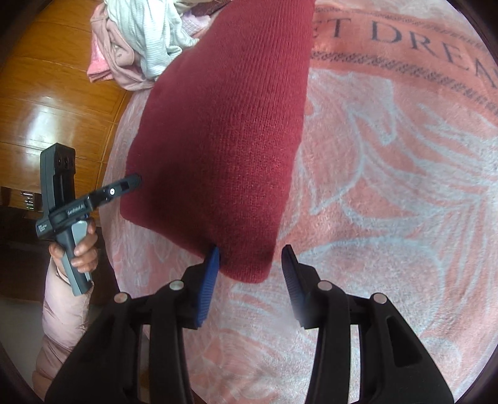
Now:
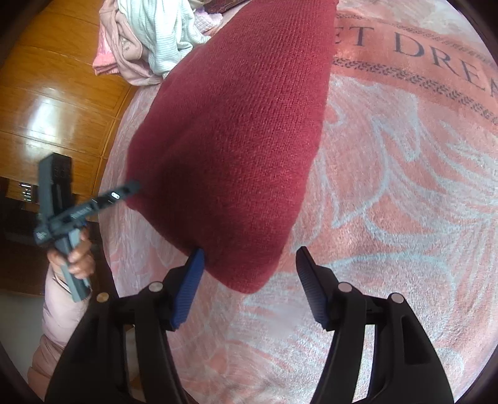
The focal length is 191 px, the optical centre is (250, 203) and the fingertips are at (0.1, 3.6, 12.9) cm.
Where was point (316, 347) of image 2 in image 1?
[301, 334]
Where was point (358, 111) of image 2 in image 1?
[333, 101]
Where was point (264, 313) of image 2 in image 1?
[251, 301]
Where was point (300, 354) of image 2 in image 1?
[287, 341]
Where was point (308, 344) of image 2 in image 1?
[294, 331]
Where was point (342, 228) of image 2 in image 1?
[320, 215]
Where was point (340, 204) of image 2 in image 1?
[317, 191]
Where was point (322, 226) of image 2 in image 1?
[301, 213]
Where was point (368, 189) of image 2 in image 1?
[343, 175]
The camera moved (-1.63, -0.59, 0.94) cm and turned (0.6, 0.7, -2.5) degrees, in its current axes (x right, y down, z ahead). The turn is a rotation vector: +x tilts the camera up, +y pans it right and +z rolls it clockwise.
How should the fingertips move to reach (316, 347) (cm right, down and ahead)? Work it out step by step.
Same point in image 1: (301, 334)
Lens distortion: too large to triangulate
Depth by eye ≈ 10.9 cm
Right of the camera ≈ 5.0 cm
Down from the camera ≈ 11.0 cm
Offset = (right, down, depth) − fingertips = (5.0, 11.0, 10.9) − (0.1, 3.6, 12.9) = (4.9, 7.4, -2.0) cm
Is that point where the fingertips would close? no
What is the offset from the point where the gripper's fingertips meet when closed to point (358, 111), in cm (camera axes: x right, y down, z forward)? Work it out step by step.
Same point in image 1: (333, 101)
Lens distortion: too large to triangulate
Depth by eye ≈ 12.1 cm
Right of the camera ≈ 8.6 cm
Down from the camera ≈ -7.3 cm
Offset = (right, down, depth) − fingertips = (8.6, -7.3, 12.1) − (0.1, 3.6, 12.9) = (8.5, -10.9, -0.8) cm
Is that point where the fingertips would close? no
